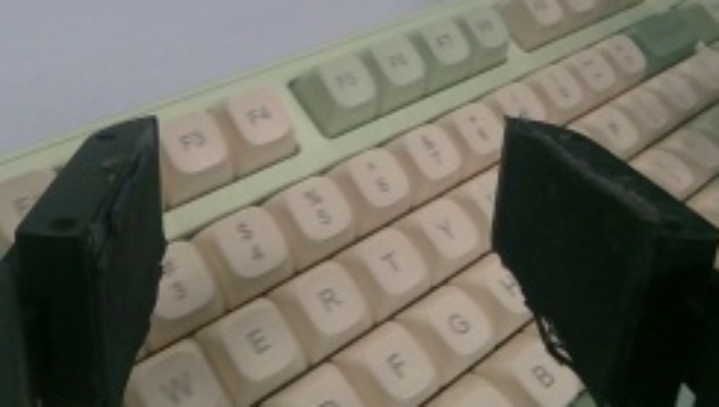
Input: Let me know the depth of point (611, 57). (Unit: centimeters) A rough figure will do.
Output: 22cm
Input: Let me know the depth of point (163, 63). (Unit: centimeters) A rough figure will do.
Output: 20cm
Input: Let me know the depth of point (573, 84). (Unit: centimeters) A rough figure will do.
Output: 20cm
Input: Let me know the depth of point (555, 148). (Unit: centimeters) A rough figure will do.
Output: 9cm
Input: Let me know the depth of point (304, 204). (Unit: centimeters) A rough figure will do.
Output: 15cm
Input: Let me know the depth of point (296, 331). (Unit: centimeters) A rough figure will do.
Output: 14cm
